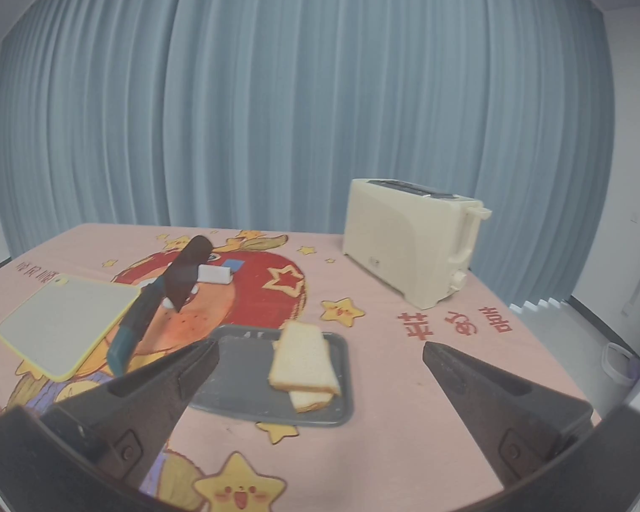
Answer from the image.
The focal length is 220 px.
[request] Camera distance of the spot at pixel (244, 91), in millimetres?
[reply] 778 mm
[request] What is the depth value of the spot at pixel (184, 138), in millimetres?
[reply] 867 mm
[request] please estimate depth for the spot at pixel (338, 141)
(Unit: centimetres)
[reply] 89.5 cm
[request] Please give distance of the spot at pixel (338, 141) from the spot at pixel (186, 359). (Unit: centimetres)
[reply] 99.7 cm
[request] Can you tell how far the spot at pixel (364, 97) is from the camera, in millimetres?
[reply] 812 mm
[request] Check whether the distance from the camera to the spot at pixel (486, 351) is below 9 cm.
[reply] no
